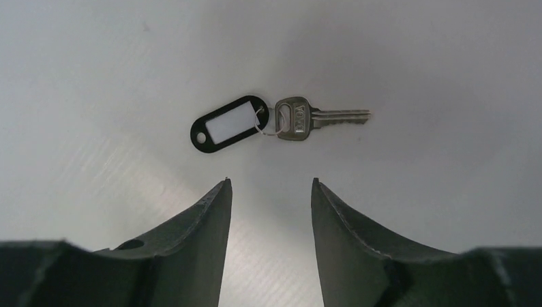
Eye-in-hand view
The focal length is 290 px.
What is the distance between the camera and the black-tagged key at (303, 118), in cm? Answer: 16.7 cm
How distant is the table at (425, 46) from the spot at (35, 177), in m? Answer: 0.249 m
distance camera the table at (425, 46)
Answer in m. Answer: 0.160 m
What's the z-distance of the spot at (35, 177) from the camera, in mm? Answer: 188 mm
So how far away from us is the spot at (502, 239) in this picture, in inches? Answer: 6.4 in
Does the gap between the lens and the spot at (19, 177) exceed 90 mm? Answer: Yes
